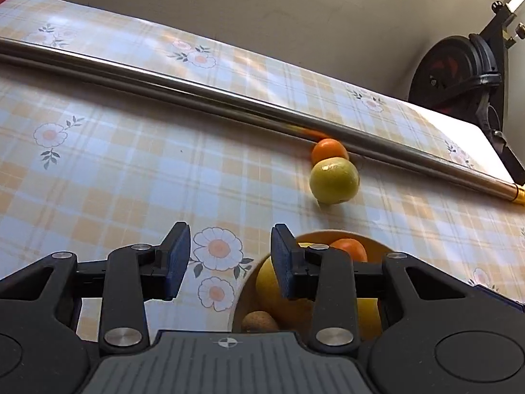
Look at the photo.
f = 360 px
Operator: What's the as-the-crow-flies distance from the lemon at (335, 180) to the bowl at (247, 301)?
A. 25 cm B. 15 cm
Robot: B.
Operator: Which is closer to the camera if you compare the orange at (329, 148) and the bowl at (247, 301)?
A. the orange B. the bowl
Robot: B.
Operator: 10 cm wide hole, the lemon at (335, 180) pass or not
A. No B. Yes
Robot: B.
